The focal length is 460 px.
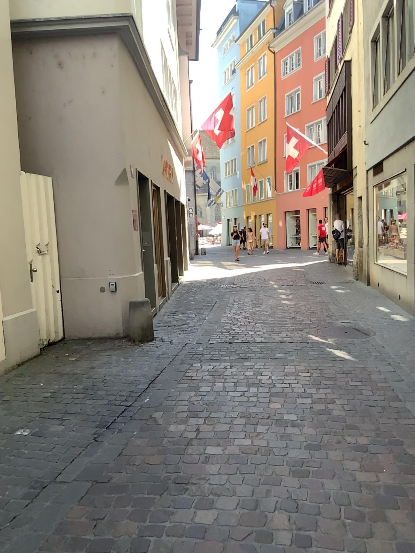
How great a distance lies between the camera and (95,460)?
287cm

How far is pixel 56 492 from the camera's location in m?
2.53

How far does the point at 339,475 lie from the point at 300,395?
4.14ft

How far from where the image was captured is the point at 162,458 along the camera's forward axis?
2840 mm

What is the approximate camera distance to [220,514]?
2.23 m

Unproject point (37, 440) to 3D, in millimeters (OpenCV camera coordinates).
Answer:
(-1174, 1135, 3160)

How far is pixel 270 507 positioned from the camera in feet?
7.46

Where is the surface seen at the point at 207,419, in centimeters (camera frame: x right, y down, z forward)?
(-1, 106, 339)

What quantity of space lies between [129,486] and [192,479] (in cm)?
35

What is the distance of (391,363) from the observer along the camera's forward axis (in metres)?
4.61

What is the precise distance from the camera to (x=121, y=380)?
4395 millimetres

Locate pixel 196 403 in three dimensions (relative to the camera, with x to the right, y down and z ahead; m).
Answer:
(-0.09, 1.04, 3.71)

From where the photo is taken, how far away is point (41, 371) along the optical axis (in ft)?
15.4

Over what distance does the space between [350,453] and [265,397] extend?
1060 mm

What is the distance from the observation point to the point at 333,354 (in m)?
4.95
